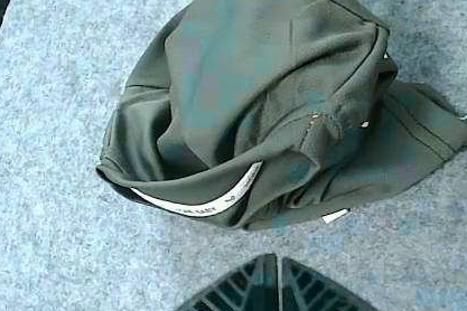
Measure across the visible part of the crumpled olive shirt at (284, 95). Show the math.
Real size ~ 13.4 cm
Opposite edges: (159, 208), (374, 14)
Size in the image = sqrt((374 - 159)**2 + (208 - 14)**2) = 290 px
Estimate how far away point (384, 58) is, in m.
0.218
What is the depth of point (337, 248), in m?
0.258
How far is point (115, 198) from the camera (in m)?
0.322
